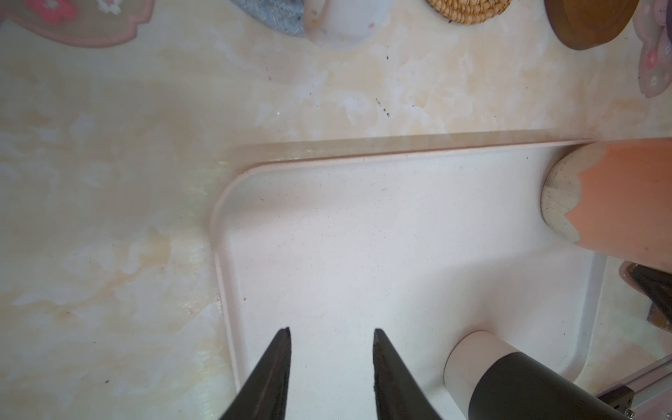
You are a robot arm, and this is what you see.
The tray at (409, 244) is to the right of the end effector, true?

Yes.

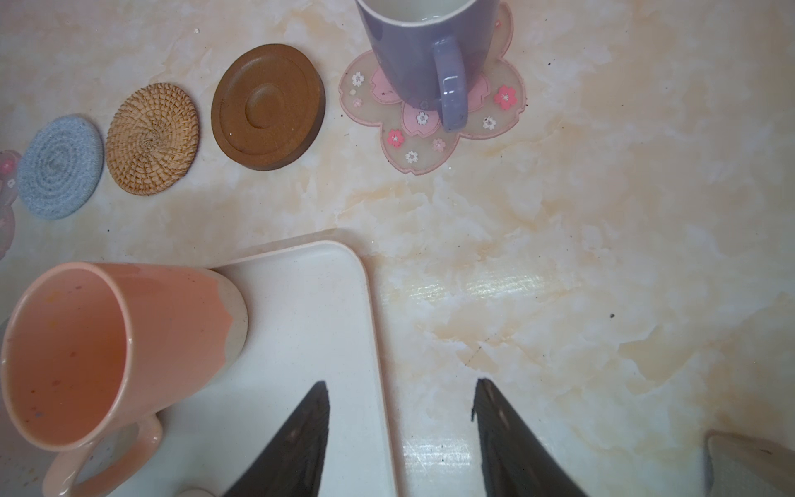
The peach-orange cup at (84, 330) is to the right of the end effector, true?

No.

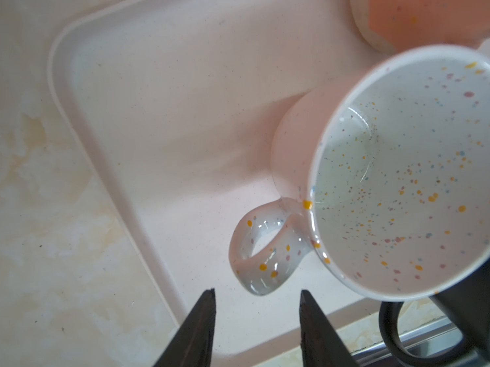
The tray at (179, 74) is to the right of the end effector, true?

No.

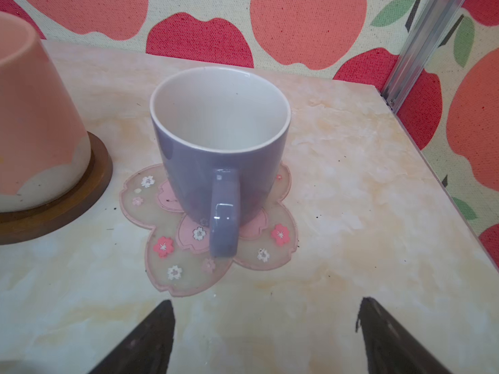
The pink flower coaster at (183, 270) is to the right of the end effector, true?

No.

